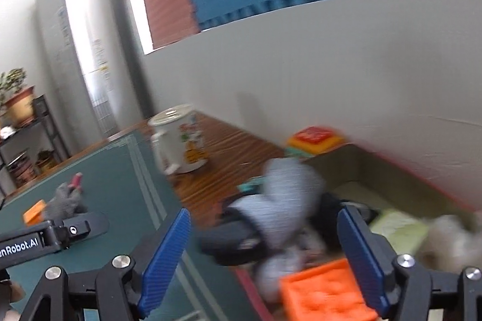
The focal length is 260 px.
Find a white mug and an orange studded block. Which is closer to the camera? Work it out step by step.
White mug: at (180, 139), depth ≈ 41.4 cm
Orange studded block: at (326, 307), depth ≈ 13.2 cm
Comparison: 13.2 < 41.4
Closer: orange studded block
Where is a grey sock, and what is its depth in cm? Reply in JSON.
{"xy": [289, 191], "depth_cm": 19.1}
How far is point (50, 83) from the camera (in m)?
1.345
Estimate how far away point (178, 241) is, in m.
0.098
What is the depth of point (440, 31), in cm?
15.7
